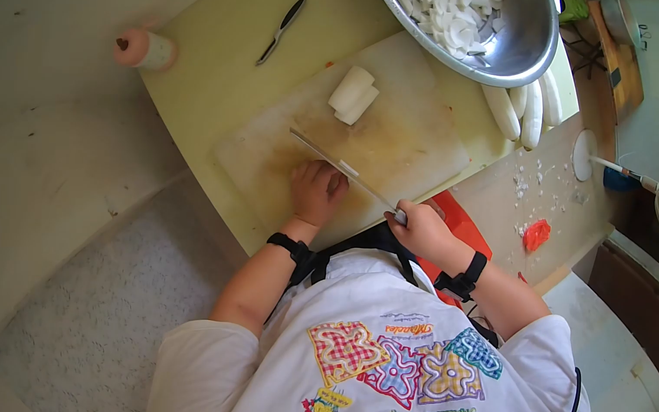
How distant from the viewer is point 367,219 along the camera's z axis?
0.555 metres

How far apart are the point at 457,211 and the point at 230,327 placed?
0.956 metres

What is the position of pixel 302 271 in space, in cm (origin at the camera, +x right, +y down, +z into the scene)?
(-4.9, 12.0, 47.4)

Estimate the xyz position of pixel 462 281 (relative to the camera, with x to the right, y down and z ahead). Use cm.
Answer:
(20.6, 11.6, 36.3)

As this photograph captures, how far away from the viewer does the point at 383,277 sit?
372 millimetres

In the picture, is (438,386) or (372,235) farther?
(372,235)

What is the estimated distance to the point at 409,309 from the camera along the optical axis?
11.96 inches

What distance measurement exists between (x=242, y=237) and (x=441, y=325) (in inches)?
17.24

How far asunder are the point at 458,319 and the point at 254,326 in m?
0.279

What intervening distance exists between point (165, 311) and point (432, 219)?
682mm

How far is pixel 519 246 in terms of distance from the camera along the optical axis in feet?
5.336

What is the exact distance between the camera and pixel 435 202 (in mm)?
1023

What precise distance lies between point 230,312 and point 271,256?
111mm

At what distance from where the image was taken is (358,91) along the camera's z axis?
404mm

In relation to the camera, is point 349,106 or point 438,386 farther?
point 349,106

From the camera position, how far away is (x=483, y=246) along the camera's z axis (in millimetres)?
935

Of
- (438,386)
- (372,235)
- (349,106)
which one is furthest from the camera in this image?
(372,235)

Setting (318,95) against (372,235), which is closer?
(318,95)

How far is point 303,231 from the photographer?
455mm

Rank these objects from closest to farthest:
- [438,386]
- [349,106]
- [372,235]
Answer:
[438,386]
[349,106]
[372,235]

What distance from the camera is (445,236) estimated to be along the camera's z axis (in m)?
0.387

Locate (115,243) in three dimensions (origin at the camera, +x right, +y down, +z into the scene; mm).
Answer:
(-540, 99, 506)

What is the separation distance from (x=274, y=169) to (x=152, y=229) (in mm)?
498
